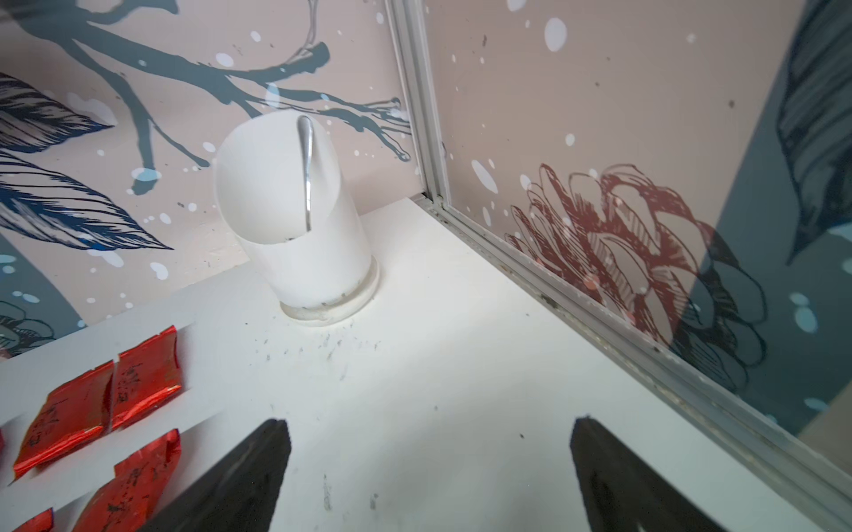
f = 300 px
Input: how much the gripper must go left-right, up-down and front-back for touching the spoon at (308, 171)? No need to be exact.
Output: Head 13 cm left, 3 cm up and 26 cm forward.
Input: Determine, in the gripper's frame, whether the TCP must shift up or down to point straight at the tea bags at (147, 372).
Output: To aim directly at the tea bags at (147, 372), the end effector must shift, in its own frame, down.
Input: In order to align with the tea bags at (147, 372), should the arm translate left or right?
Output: From what I can see, left.
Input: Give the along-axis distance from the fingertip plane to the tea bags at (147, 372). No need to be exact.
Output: It's 16 cm.
